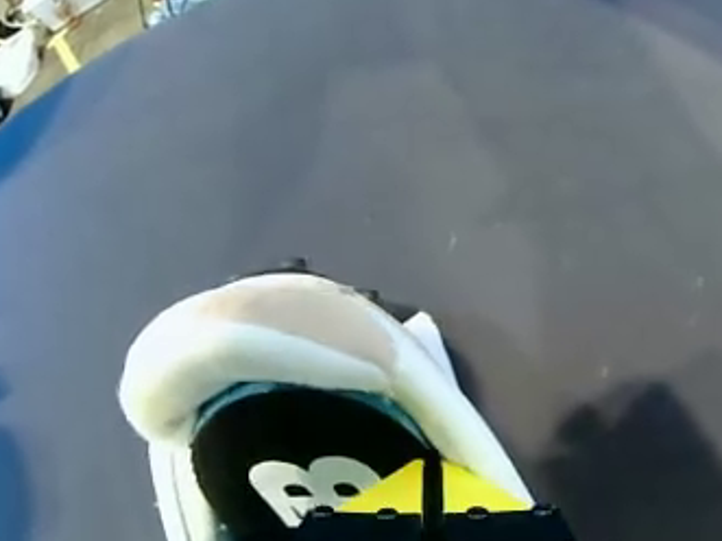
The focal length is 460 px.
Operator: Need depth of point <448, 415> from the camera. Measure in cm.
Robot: It's roughly 9.4 cm from the lens.
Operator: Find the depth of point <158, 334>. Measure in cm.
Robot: Point <158, 334> sits about 8.3 cm away.
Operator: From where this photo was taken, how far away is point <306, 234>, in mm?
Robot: Close to 207 mm.
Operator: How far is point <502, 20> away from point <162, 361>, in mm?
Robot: That's roughly 243 mm.
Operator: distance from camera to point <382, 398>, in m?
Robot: About 0.093 m from the camera.
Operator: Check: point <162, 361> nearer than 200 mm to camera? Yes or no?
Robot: yes
